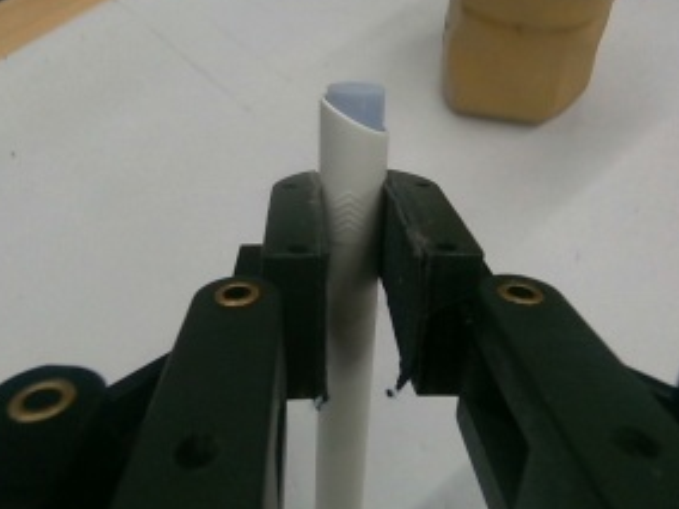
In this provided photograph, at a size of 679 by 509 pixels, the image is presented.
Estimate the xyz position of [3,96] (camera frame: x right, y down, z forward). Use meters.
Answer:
(-0.197, -0.093, 0.293)

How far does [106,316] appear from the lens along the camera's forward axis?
21.7 cm

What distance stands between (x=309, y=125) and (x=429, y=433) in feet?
0.525

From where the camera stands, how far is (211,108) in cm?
27.7

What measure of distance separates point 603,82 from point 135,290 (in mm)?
250

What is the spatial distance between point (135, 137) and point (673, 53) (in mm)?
285

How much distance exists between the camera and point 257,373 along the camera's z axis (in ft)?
0.202

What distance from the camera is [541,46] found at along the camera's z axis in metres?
0.212

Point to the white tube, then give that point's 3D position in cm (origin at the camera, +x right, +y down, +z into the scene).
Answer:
(350, 287), at (0.2, 0.7, 11.3)

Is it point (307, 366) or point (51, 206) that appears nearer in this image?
point (307, 366)

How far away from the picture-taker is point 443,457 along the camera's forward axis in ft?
0.599

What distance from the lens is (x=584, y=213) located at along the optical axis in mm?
228

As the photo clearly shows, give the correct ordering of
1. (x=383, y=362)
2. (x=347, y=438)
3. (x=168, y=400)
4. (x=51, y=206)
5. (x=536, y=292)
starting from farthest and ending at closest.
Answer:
(x=51, y=206), (x=383, y=362), (x=347, y=438), (x=536, y=292), (x=168, y=400)

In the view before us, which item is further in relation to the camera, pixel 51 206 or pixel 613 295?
pixel 51 206

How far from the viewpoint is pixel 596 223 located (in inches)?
8.87

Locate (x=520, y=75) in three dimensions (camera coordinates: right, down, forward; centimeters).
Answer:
(7.8, -7.8, 22.6)

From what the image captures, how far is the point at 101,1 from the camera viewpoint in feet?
1.109

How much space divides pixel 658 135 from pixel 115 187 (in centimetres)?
26.2
